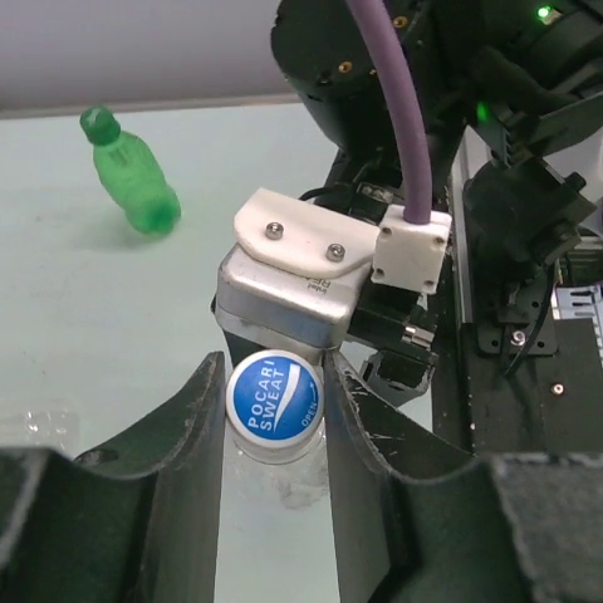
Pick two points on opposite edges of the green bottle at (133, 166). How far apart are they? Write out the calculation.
Physical span ≈ 5.8 cm
Endpoints: (105, 186), (153, 154)
Span in pixels = √((153 - 105)² + (186 - 154)²) = 58 px
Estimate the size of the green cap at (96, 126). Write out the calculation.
Physical span ≈ 2.9 cm
Endpoints: (85, 133), (114, 118)
Span in pixels = √((114 - 85)² + (133 - 118)²) = 33 px
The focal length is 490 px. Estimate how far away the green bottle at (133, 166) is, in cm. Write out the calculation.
Distance from the camera = focal length × physical span / span in pixels = 490 × 5.8 / 58 = 49.0 cm
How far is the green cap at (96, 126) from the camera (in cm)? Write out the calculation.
Distance from the camera = focal length × physical span / span in pixels = 490 × 2.9 / 33 = 43.1 cm
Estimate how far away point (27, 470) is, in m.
0.034
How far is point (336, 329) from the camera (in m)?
0.143
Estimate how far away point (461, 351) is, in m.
0.466
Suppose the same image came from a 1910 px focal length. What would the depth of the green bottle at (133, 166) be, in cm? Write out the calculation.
Distance from the camera = focal length × physical span / span in pixels = 1910 × 5.8 / 58 = 191.0 cm
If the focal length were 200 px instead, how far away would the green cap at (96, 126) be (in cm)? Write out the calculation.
Distance from the camera = focal length × physical span / span in pixels = 200 × 2.9 / 33 = 17.6 cm
